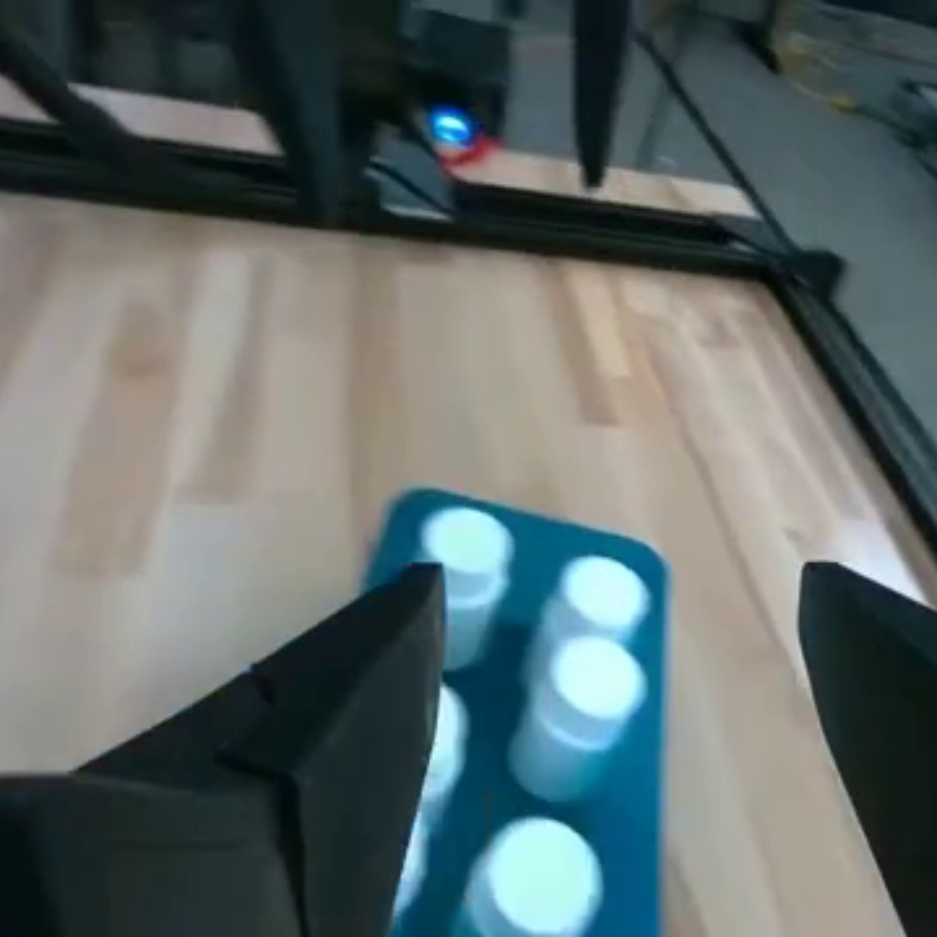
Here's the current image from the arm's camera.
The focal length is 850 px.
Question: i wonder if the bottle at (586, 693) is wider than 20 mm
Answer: Yes

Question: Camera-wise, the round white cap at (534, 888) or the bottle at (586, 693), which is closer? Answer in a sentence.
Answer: The closer one is the round white cap.

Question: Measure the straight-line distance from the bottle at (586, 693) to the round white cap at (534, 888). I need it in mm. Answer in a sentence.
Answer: I get 75 mm.

